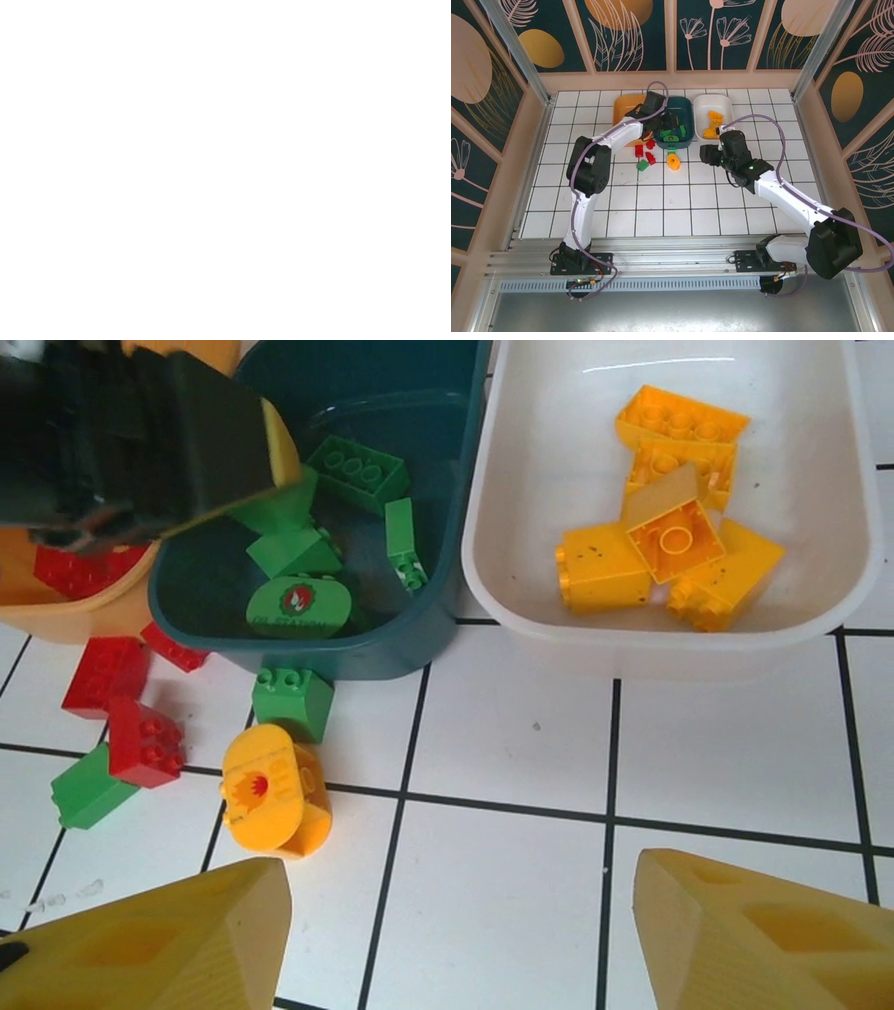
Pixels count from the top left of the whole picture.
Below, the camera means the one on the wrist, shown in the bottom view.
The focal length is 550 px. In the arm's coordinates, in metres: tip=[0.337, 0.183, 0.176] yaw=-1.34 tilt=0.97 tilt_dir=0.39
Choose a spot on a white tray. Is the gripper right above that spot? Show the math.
White tray: at (546, 438)
Going straight down, the gripper lands at: (546, 937)
Gap right in the picture ≈ 0.028 m
Gap up in the picture ≈ 0.282 m
Picture right, in the arm's axes = (cos(yaw), sin(yaw)) = (cos(-1.34), sin(-1.34)) = (0.229, -0.973)
Picture up, in the arm's axes = (-sin(yaw), cos(yaw)) = (0.973, 0.229)
Move = gap right × picture right + gap up × picture up = 0.028 × (0.229, -0.973) + 0.282 × (0.973, 0.229) = (0.281, 0.037) m
Target = tip + move = (0.337, 0.183) + (0.281, 0.037) = (0.618, 0.220) m
Length of the move = √(0.281² + 0.037²) = 0.283 m
Lined up (within 0.02 m)? 0.283 ≥ 0.02, so no
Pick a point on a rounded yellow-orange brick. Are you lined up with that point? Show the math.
Rounded yellow-orange brick: at (278, 790)
Going straight down, the gripper lands at: (546, 937)
Gap right in the picture ≈ -0.115 m
Gap up in the picture ≈ 0.064 m
Picture right, in the arm's axes = (cos(yaw), sin(yaw)) = (cos(-1.34), sin(-1.34)) = (0.229, -0.973)
Picture up, in the arm's axes = (-sin(yaw), cos(yaw)) = (0.973, 0.229)
Move = gap right × picture right + gap up × picture up = -0.115 × (0.229, -0.973) + 0.064 × (0.973, 0.229) = (0.036, 0.127) m
Target = tip + move = (0.337, 0.183) + (0.036, 0.127) = (0.373, 0.310) m
Length of the move = √(0.036² + 0.127²) = 0.132 m
Lined up (within 0.02 m)? 0.132 ≥ 0.02, so no
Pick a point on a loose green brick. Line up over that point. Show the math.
Loose green brick: at (294, 700)
Going straight down, the gripper lands at: (546, 937)
Gap right in the picture ≈ -0.114 m
Gap up in the picture ≈ 0.111 m
Picture right, in the arm's axes = (cos(yaw), sin(yaw)) = (cos(-1.34), sin(-1.34)) = (0.229, -0.973)
Picture up, in the arm's axes = (-sin(yaw), cos(yaw)) = (0.973, 0.229)
Move = gap right × picture right + gap up × picture up = -0.114 × (0.229, -0.973) + 0.111 × (0.973, 0.229) = (0.082, 0.136) m
Target = tip + move = (0.337, 0.183) + (0.082, 0.136) = (0.419, 0.319) m
Length of the move = √(0.082² + 0.136²) = 0.159 m
Lined up before the move (within 0.02 m)? 0.159 ≥ 0.02, so no
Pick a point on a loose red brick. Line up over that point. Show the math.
Loose red brick: at (144, 739)
Going straight down, the gripper lands at: (546, 937)
Gap right in the picture ≈ -0.200 m
Gap up in the picture ≈ 0.099 m
Picture right, in the arm's axes = (cos(yaw), sin(yaw)) = (cos(-1.34), sin(-1.34)) = (0.229, -0.973)
Picture up, in the arm's axes = (-sin(yaw), cos(yaw)) = (0.973, 0.229)
Move = gap right × picture right + gap up × picture up = -0.200 × (0.229, -0.973) + 0.099 × (0.973, 0.229) = (0.051, 0.217) m
Target = tip + move = (0.337, 0.183) + (0.051, 0.217) = (0.388, 0.400) m
Length of the move = √(0.051² + 0.217²) = 0.223 m
Lined up before the move (within 0.02 m)? 0.223 ≥ 0.02, so no
